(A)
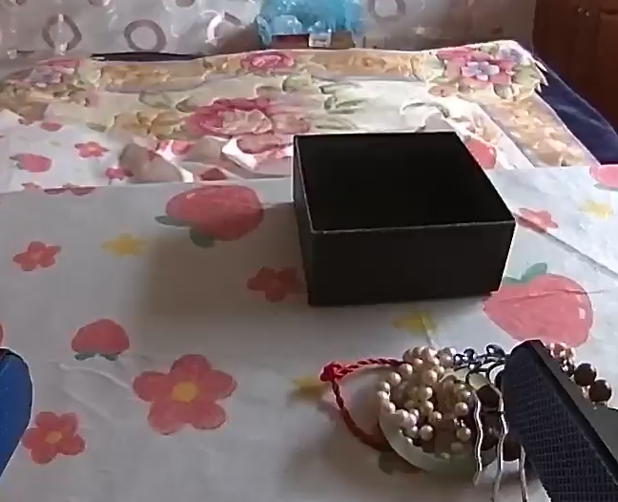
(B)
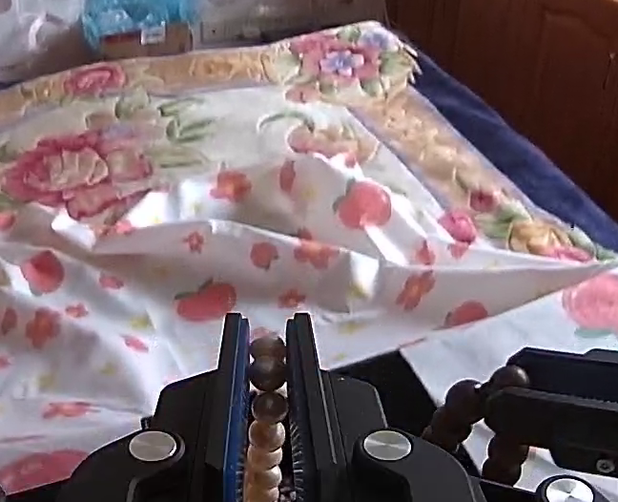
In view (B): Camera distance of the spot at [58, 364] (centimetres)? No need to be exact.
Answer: 57
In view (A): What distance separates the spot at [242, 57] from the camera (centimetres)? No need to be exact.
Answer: 145
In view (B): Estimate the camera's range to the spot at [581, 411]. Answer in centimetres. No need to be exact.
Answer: 14
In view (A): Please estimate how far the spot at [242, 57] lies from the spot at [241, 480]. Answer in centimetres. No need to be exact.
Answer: 134
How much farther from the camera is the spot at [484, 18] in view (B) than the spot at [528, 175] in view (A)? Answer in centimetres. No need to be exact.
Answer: 118
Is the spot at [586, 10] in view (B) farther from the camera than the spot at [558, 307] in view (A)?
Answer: Yes.
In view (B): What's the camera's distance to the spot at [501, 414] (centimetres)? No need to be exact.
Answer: 15
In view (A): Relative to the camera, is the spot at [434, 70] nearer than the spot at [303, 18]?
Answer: Yes.
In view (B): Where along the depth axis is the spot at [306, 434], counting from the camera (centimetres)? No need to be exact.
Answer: 9
